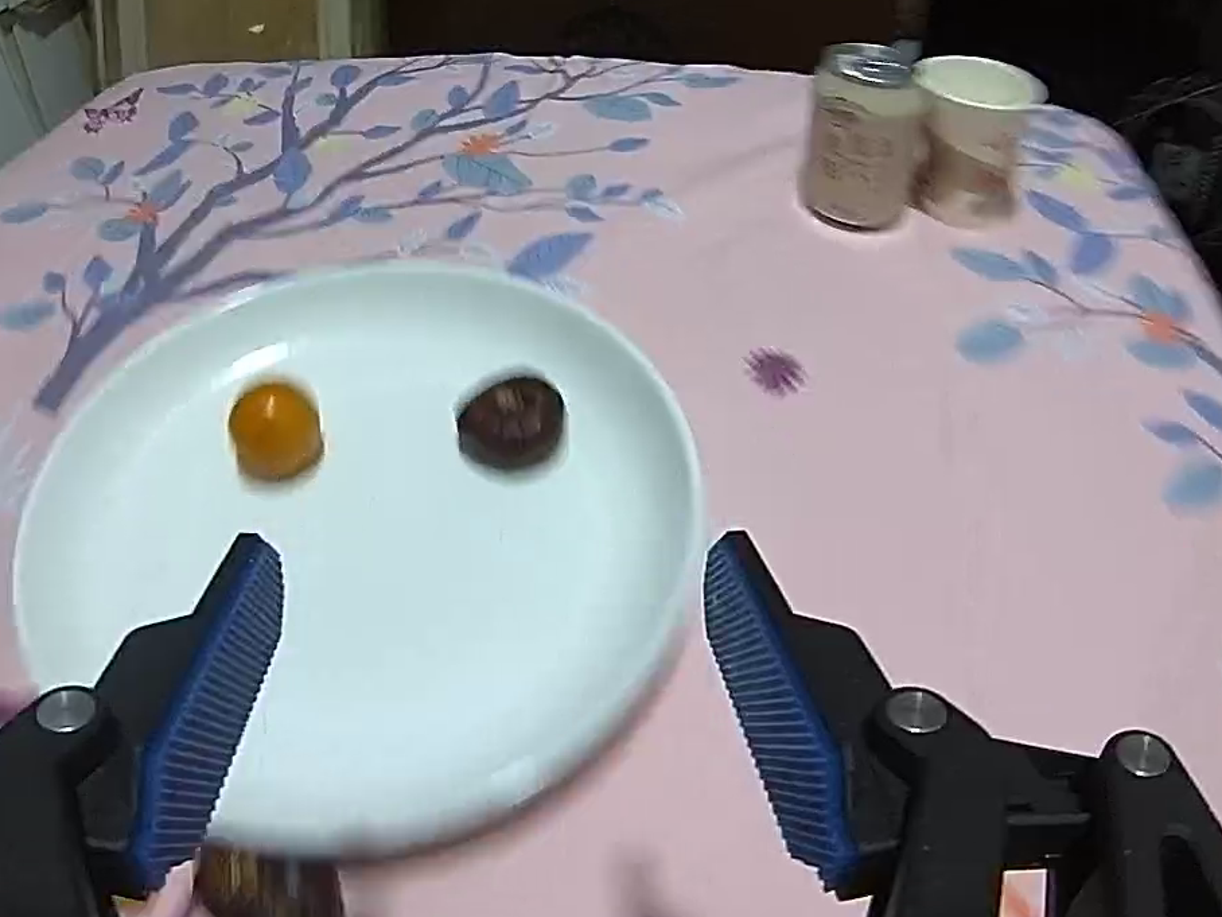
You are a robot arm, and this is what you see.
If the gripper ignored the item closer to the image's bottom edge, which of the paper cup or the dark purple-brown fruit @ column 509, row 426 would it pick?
The paper cup
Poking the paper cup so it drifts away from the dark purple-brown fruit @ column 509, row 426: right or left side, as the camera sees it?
Left
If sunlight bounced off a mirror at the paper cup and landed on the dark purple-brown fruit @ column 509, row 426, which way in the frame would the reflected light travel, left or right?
Left
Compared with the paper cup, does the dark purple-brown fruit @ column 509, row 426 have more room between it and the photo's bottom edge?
No
